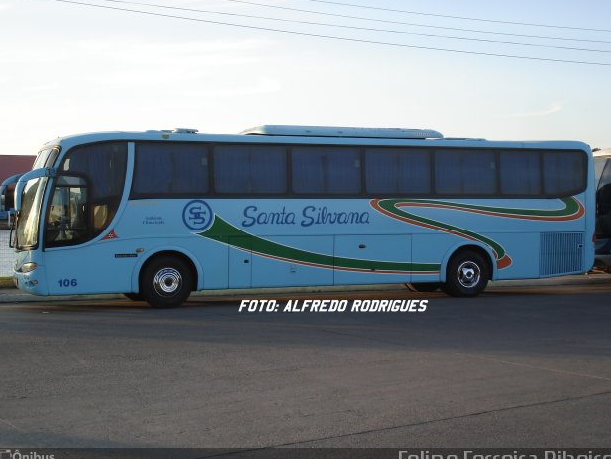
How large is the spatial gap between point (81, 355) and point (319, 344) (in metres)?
3.01

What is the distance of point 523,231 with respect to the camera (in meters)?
20.5

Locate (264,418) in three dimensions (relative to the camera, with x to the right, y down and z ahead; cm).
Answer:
(-34, 156, 798)

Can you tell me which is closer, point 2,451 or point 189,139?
point 2,451

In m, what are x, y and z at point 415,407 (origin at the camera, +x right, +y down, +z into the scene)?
(0.96, 1.55, 8.42)

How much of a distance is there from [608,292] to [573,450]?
1505 centimetres

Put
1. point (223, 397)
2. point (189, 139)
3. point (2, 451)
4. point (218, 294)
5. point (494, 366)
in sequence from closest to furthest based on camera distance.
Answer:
1. point (2, 451)
2. point (223, 397)
3. point (494, 366)
4. point (189, 139)
5. point (218, 294)

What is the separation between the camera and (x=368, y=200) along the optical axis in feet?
63.0

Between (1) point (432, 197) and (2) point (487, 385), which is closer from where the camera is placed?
(2) point (487, 385)

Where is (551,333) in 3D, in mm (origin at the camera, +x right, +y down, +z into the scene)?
(3478, 1471, 13643)

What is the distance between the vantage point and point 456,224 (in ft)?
65.4

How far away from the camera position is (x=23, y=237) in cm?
1716

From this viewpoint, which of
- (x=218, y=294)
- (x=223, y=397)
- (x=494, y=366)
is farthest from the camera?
(x=218, y=294)

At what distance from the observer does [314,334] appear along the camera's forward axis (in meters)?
13.4

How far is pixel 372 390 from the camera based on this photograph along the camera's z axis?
923 centimetres

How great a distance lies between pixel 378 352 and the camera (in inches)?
459

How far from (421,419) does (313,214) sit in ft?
35.9

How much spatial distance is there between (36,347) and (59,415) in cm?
407

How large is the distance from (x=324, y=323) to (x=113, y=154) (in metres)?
5.22

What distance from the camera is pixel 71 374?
9.99 m

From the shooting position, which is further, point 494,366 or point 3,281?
point 3,281

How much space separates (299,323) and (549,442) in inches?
310

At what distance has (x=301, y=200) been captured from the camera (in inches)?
734
